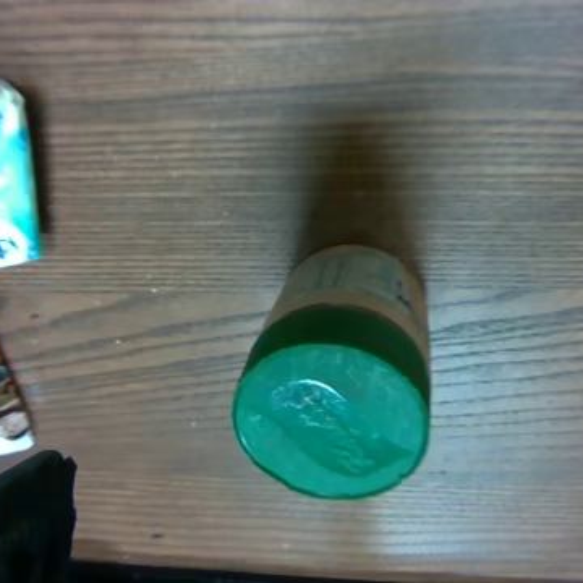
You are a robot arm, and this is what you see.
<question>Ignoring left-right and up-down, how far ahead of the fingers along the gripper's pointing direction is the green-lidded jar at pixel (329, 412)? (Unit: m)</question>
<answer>Roughly 0.063 m</answer>
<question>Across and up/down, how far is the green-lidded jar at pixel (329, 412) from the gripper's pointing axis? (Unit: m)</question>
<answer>Left: 0.005 m; down: 0.033 m</answer>
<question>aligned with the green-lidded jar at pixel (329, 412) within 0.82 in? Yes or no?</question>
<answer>No</answer>
